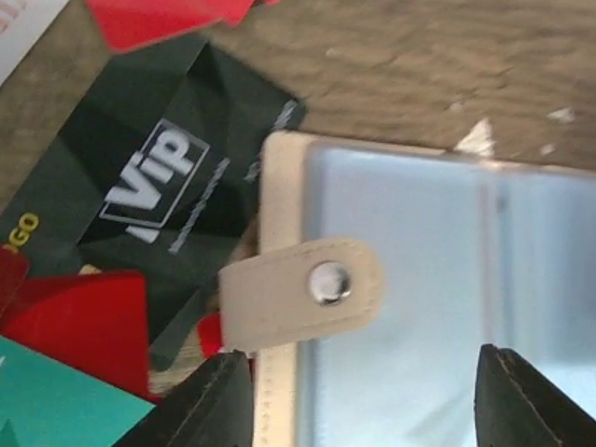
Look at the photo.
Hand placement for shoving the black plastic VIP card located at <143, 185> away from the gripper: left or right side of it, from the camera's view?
right

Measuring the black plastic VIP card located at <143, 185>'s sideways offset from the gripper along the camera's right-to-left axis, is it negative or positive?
positive

